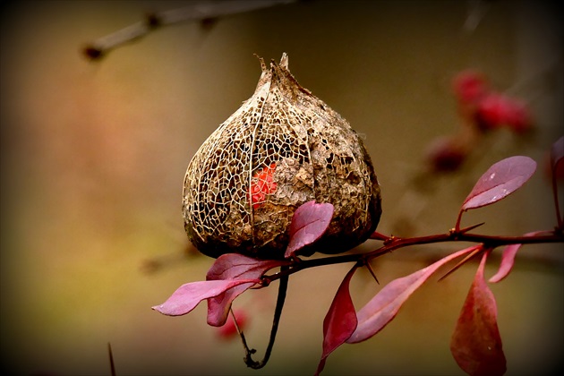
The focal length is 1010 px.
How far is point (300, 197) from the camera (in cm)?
20.0
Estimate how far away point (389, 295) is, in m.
0.197
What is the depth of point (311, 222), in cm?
18.4
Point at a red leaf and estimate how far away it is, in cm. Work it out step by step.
Pixel: (395, 299)
Edge pixels: (346, 340), (481, 245)
Span in pixels = √((481 - 346)² + (340 - 245)²) = 165 px
Physical span ≈ 3.2 cm
Depth = focal length × physical span / span in pixels = 1010 × 3.2 / 165 = 19.6 cm
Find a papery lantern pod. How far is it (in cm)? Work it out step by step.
Pixel: (279, 174)
Edge pixels: (183, 211), (362, 143)
Span in pixels = √((362 - 183)² + (211 - 143)²) = 191 px
Physical span ≈ 3.9 cm
Depth = focal length × physical span / span in pixels = 1010 × 3.9 / 191 = 20.6 cm
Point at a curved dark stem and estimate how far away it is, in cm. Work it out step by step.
Pixel: (274, 326)
Edge pixels: (252, 368), (287, 267)
Span in pixels = √((287 - 252)² + (368 - 267)²) = 107 px
Physical span ≈ 2.0 cm
Depth = focal length × physical span / span in pixels = 1010 × 2.0 / 107 = 18.9 cm
